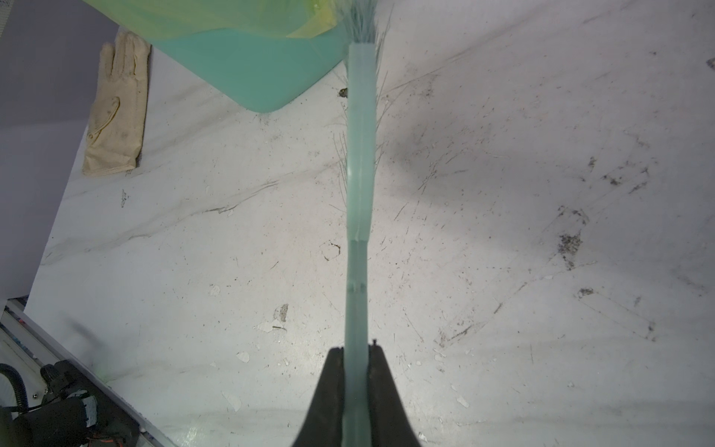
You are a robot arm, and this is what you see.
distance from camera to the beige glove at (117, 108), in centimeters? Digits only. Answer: 43.8
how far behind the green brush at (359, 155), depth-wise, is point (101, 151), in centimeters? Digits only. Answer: 34.9
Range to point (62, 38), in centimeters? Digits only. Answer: 45.0
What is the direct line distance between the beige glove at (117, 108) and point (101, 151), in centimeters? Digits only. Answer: 7.6
